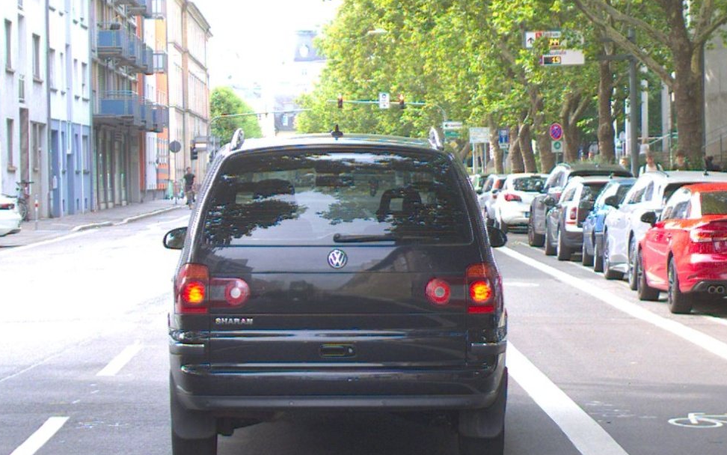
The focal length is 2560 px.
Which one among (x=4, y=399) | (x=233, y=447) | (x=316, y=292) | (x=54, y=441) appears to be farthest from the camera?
(x=4, y=399)

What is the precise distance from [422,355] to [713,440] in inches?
124

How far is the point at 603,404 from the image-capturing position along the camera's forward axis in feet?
55.8

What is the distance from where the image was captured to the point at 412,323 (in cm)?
1231

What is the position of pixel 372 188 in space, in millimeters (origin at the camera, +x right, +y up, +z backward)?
(42, 188, -12407)

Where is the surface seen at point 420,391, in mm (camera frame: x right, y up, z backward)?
(273, -779, -12248)

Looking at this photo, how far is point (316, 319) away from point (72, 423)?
377 centimetres

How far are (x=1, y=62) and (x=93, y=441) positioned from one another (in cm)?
5934

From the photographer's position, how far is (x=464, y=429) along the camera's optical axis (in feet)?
41.0

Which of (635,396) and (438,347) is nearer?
(438,347)

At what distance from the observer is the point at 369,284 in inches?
483

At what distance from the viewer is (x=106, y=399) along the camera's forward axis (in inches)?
676

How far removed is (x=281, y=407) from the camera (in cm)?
1221

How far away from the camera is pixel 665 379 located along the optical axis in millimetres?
18911

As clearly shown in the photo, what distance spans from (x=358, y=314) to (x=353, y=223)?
1.44 feet

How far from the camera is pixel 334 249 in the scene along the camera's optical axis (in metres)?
12.4

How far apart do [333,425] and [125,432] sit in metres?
3.30

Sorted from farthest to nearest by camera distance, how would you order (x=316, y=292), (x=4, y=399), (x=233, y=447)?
(x=4, y=399), (x=233, y=447), (x=316, y=292)

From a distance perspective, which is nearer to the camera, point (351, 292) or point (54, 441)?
point (351, 292)

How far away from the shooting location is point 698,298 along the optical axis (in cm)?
2764

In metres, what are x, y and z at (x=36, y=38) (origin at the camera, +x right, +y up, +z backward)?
(-9.79, 5.61, -76.57)

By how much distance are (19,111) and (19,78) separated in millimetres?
909
